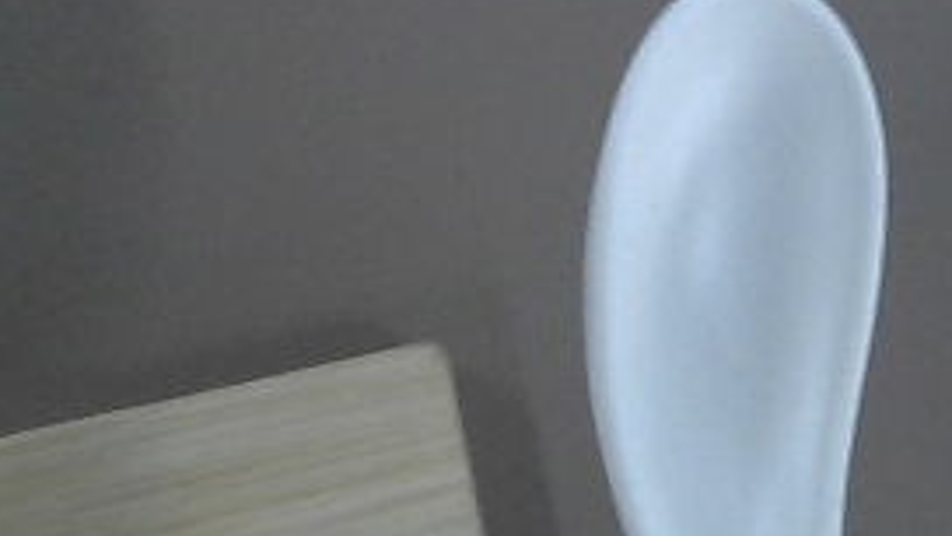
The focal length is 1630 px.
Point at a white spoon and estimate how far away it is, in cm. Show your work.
Location: (736, 243)
Edge pixels: (610, 478), (845, 478)
Span in pixels = 845 − 610 = 235 px
True span ≈ 2.5 cm
Depth = focal length × true span / span in pixels = 1630 × 2.5 / 235 = 17.3 cm
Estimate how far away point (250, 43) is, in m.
0.28
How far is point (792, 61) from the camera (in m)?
0.20
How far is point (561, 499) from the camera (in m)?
0.27
